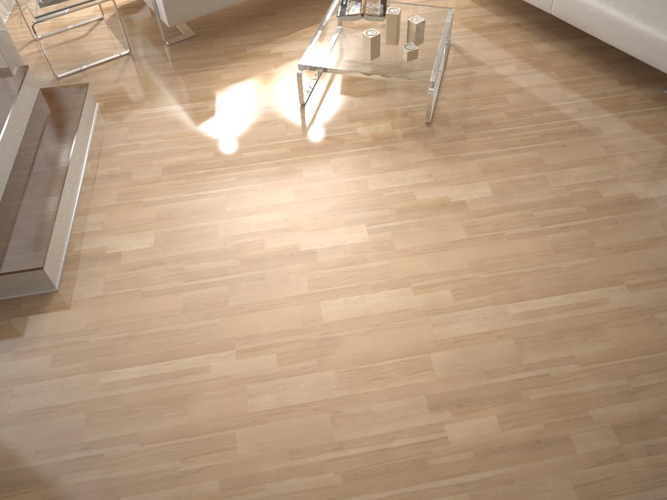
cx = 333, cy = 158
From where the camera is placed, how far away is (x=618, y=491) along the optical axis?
1.69 metres

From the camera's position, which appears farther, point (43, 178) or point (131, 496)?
point (43, 178)

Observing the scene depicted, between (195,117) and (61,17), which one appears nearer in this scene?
(195,117)

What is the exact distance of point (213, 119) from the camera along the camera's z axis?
3.01 meters

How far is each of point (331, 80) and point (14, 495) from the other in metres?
2.30

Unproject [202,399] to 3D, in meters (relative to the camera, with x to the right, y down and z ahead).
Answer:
(-0.44, 0.82, 1.94)

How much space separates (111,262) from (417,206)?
132 centimetres

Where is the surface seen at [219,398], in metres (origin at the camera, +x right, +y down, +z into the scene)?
(-0.39, 0.81, 1.94)

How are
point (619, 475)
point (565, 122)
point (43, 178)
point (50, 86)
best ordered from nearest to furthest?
point (619, 475), point (43, 178), point (565, 122), point (50, 86)

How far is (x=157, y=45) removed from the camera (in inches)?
140

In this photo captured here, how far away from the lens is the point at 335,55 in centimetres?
296

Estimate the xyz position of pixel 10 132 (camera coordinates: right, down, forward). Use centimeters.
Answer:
(-148, -12, 262)

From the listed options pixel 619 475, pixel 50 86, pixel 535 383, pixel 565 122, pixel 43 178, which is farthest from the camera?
pixel 50 86

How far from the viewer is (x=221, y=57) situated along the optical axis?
3.43 metres

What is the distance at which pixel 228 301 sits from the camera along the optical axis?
2214mm

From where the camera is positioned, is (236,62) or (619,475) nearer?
(619,475)

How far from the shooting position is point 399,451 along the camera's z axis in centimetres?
180

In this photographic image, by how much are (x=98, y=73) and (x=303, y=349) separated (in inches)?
85.9

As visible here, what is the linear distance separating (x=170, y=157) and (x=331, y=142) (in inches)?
31.4

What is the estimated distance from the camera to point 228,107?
3080 mm

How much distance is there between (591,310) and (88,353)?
1861 mm

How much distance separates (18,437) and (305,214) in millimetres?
1301

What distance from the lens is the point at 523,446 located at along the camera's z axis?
1793 mm
